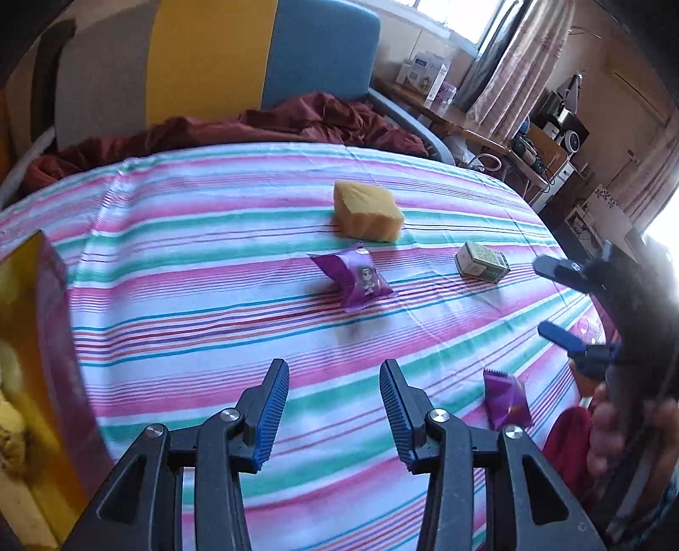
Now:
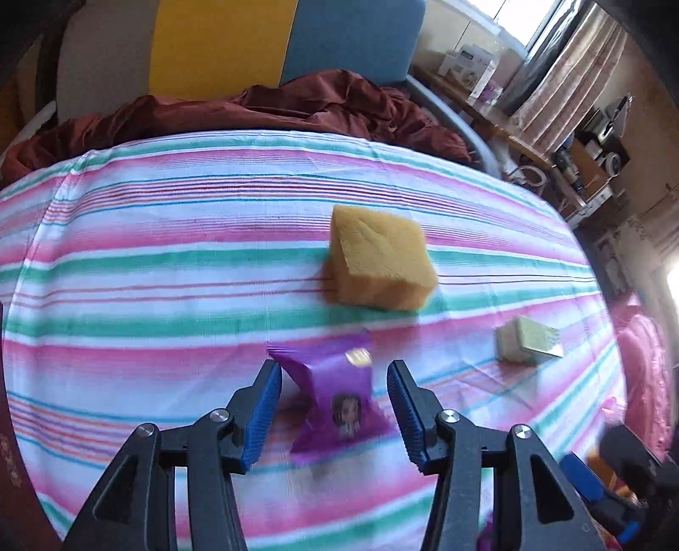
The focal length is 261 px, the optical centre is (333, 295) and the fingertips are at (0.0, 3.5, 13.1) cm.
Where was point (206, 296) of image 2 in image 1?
[262, 235]
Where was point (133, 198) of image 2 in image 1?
[191, 185]
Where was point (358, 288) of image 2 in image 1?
[357, 224]
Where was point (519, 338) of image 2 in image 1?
[470, 252]
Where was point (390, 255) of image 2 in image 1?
[373, 203]
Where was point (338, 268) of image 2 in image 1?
[343, 216]
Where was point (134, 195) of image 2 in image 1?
[191, 184]
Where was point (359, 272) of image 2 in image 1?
[356, 211]
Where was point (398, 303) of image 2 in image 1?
[382, 234]
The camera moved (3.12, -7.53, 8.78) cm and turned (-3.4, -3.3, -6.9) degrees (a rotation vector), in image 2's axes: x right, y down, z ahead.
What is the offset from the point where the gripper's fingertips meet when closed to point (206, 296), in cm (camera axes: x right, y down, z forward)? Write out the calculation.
In image 1: (262, 235)
Lens distortion: small
With the camera's turn undone = (262, 235) rotated by (3.4, 3.3, 6.9) degrees = (285, 212)
Parallax in y = 212 - 296 = -84 px
Pixels from centre = 212 - 295 = -83 px
Depth = (focal length · move down - pixels from centre · move ahead) / parallax = (261 · (-7.53) - (-83) · 8.78) / (-84) = (-1965.33 - (-728.74)) / (-84) = -1236.59 / (-84) = 14.7 cm
Right of the camera ≈ -7.8 cm
Down from the camera ≈ 0.0 cm
From the fingertips = (right, down, depth) - fingertips = (-7.8, 0.0, 14.7) - (0.0, 3.5, 13.1) = (-7.8, -3.5, 1.6) cm
Would closing now pinch that exact spot? no
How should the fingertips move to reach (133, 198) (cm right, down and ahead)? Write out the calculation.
In image 1: (191, 185)
Lens distortion: too large to triangulate
Estimated depth ≈ 15.0 cm
Right of the camera ≈ -15.9 cm
Down from the camera ≈ -7.7 cm
From the fingertips = (right, down, depth) - fingertips = (-15.9, -7.7, 15.0) - (0.0, 3.5, 13.1) = (-15.9, -11.2, 1.9) cm
Would closing now pinch that exact spot? no
